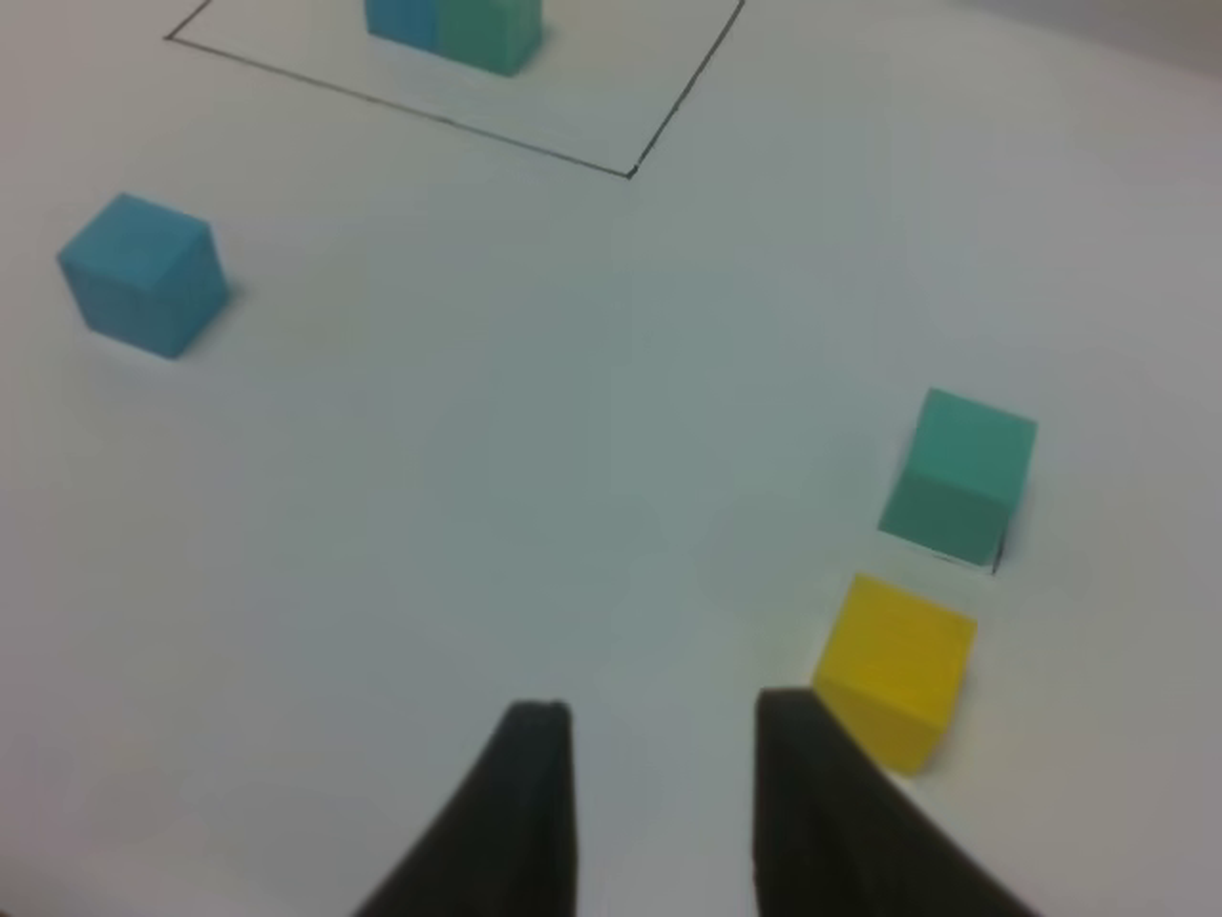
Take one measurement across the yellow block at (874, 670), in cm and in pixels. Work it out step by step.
Actual span: about 4.1 cm
Edge pixels: (824, 649), (954, 705)
Span in pixels = sqrt((954 - 824)^2 + (705 - 649)^2) = 142 px
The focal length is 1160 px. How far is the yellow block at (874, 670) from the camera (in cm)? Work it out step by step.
Depth = focal length * actual span / span in pixels = 1160 * 4.1 / 142 = 33.5 cm
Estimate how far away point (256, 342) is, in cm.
46.9
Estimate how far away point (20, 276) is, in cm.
48.1
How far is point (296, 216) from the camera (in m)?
0.516
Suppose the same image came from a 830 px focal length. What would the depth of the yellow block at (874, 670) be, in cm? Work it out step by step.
Depth = focal length * actual span / span in pixels = 830 * 4.1 / 142 = 24.0 cm
